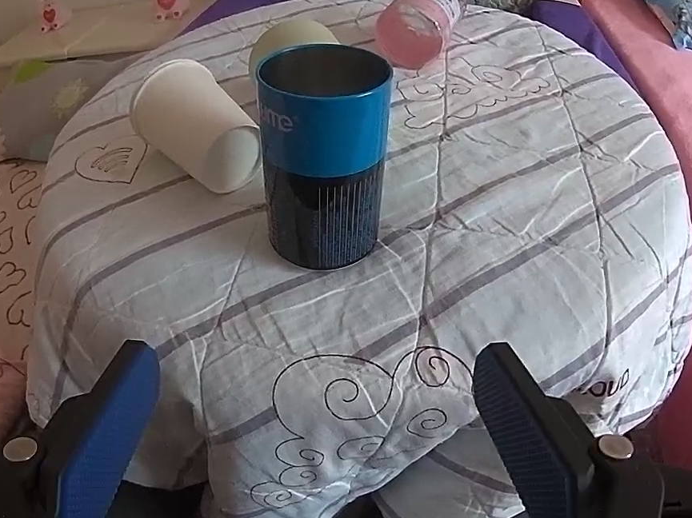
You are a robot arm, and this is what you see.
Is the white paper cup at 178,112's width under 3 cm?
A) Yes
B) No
B
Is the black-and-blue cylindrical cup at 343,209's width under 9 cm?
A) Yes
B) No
A
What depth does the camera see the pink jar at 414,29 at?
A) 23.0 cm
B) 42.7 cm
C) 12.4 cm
B
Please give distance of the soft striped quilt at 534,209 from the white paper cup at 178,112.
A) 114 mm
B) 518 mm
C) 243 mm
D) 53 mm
C
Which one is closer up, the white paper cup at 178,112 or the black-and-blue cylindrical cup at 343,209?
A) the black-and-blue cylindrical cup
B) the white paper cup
A
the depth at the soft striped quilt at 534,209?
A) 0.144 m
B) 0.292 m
B
